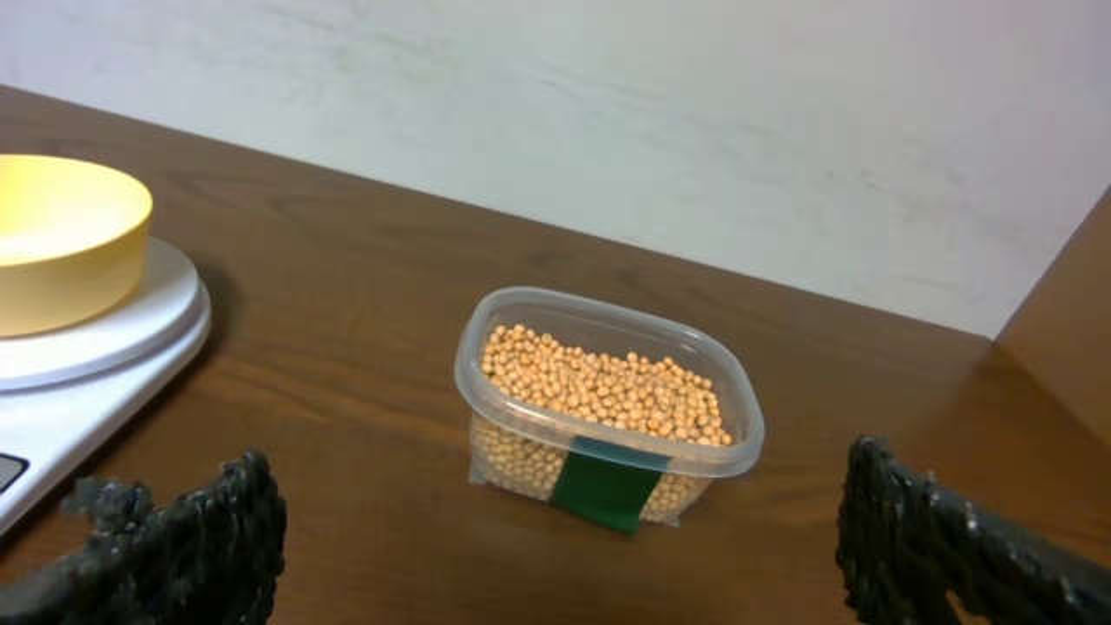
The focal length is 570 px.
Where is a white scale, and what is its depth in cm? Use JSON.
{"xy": [82, 372], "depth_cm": 26.1}
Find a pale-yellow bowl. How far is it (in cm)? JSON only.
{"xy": [75, 205], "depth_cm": 31.1}
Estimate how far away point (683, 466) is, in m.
0.26
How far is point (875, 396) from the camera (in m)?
0.48
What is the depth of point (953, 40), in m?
0.52
